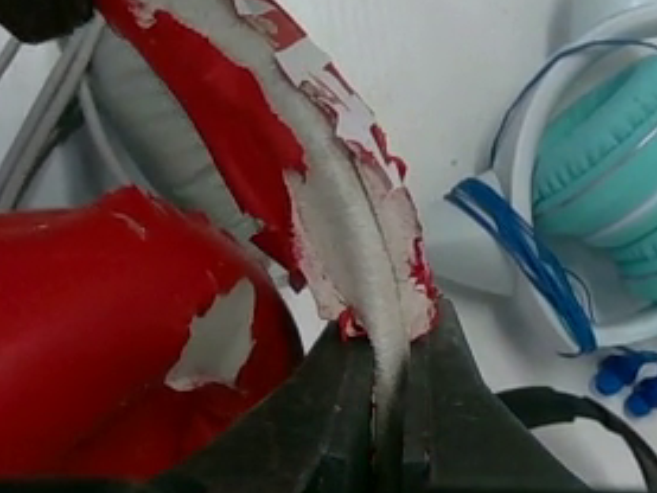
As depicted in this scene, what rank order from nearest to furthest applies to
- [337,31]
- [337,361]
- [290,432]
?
[290,432] → [337,361] → [337,31]

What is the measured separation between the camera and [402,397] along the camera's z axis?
105 mm

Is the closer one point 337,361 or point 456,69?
point 337,361

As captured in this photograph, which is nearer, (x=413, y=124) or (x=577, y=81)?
(x=577, y=81)

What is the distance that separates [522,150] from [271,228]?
262 mm

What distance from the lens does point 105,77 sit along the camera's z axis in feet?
0.96

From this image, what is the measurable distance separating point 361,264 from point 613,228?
27.2cm

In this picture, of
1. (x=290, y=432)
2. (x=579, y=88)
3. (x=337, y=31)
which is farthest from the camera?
(x=337, y=31)

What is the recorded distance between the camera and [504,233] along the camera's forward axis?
1.205 feet

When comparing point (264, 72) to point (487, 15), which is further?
point (487, 15)

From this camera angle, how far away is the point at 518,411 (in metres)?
0.34

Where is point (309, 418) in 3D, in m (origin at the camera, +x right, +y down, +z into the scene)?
(-0.002, 0.017, 0.095)

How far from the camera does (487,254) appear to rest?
1.224 feet

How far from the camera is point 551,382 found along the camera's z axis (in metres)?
0.41

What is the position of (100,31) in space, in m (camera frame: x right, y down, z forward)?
(-0.070, -0.067, 0.294)

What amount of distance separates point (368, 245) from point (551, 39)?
1.120ft

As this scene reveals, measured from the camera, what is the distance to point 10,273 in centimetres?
11.6

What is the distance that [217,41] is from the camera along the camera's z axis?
0.12 metres

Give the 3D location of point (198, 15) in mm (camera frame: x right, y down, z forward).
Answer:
(-17, -30, 123)

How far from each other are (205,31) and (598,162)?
259mm

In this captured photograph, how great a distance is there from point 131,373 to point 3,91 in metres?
0.28

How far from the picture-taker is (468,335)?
40.7 centimetres

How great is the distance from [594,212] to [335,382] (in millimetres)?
279
